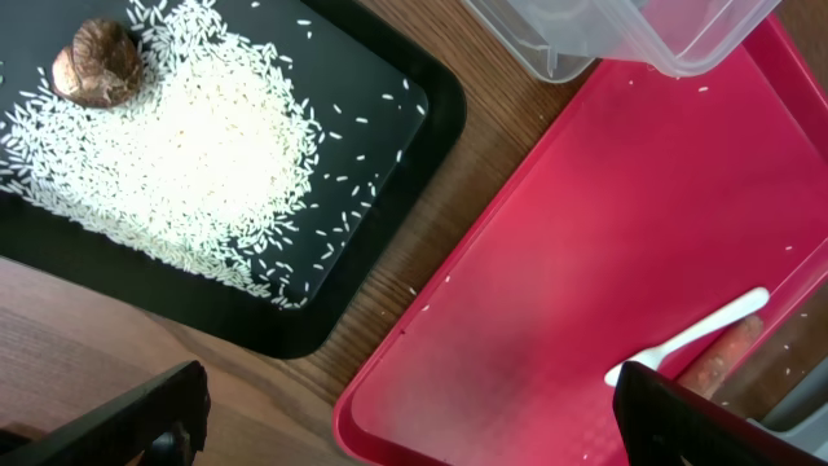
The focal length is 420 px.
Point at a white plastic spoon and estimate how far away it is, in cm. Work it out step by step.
Position in the image: (752, 302)
Endpoints: (607, 383), (769, 293)
Apparent size = √((769 − 607)² + (383 − 293)²) = 185 px
Actual size ≈ 15.9 cm
Depth = focal length × actual size ÷ apparent size = 420 × 15.9 ÷ 185 = 36.1 cm
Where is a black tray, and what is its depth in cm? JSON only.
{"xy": [44, 241], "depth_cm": 21.8}
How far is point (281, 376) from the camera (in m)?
0.30
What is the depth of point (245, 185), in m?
0.24
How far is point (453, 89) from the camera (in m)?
0.23
